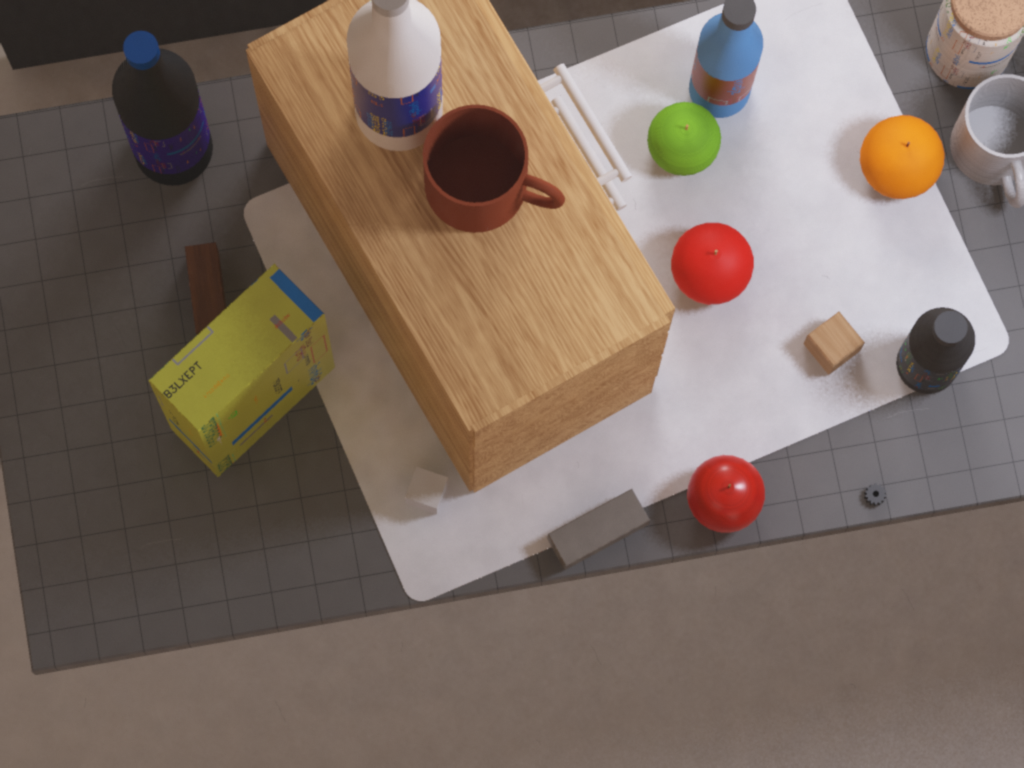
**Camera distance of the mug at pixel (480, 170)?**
2.68 m

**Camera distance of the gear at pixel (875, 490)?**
2.90 m

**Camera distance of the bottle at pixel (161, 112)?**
2.77 m

